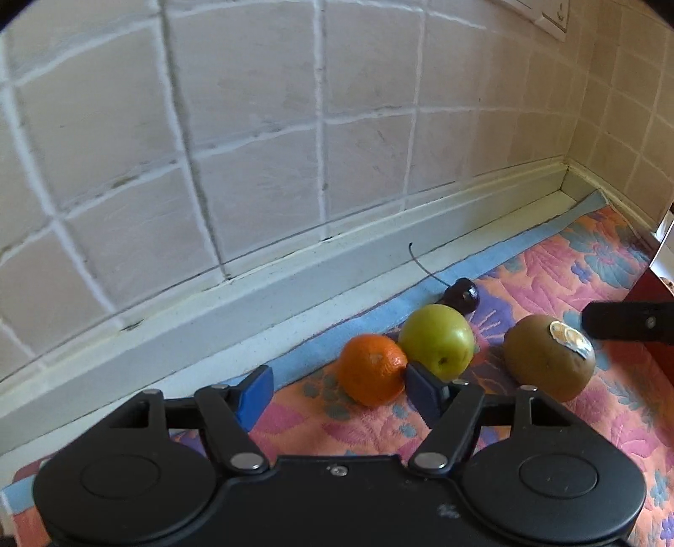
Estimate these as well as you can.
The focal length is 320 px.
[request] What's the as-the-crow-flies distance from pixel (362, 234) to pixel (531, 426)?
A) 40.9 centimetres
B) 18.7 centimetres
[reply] B)
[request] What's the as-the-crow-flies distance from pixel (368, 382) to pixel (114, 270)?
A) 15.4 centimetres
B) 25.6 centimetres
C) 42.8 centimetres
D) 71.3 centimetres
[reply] A)
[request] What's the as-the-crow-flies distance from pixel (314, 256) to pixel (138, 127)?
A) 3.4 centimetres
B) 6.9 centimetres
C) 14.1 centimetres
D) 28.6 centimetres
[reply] C)
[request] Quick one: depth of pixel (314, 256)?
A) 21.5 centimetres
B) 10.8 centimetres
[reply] A)
